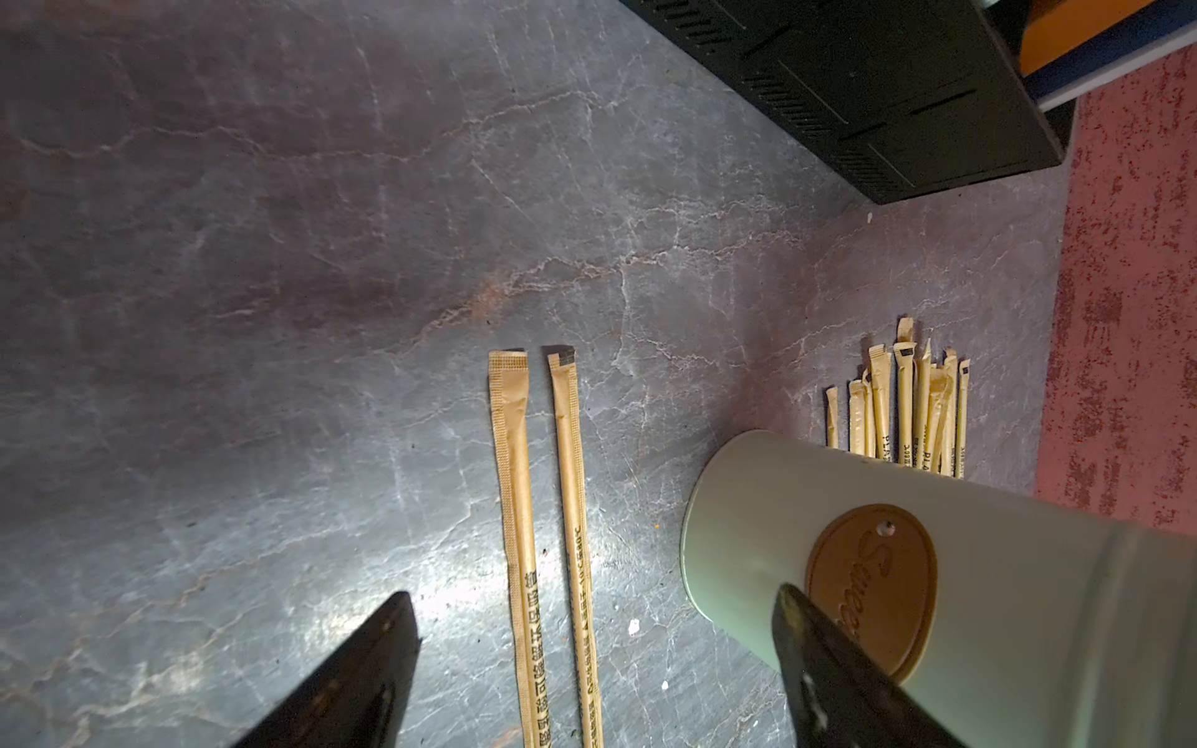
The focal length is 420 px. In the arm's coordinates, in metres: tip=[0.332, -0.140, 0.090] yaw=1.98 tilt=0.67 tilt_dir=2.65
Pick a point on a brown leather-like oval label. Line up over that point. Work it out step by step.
Brown leather-like oval label: at (870, 567)
Where the gripper would land: (487, 498)
Offset right in the image ≈ 0.108 m
Offset up in the image ≈ -0.017 m
Image right, in the arm's axes = (cos(yaw), sin(yaw)) = (cos(1.98), sin(1.98)) = (-0.398, 0.917)
Image up, in the arm's axes = (-sin(yaw), cos(yaw)) = (-0.917, -0.398)
Move = offset right × image right + offset up × image up = 0.108 × (-0.398, 0.917) + (-0.017) × (-0.917, -0.398) = (-0.027, 0.106) m
Goal = tip + move = (0.332, -0.140) + (-0.027, 0.106) = (0.305, -0.034) m
Length of the move = √((-0.027)² + 0.106²) = 0.109 m
Lined up before moving (within 0.02 m)? 0.109 ≥ 0.02, so no
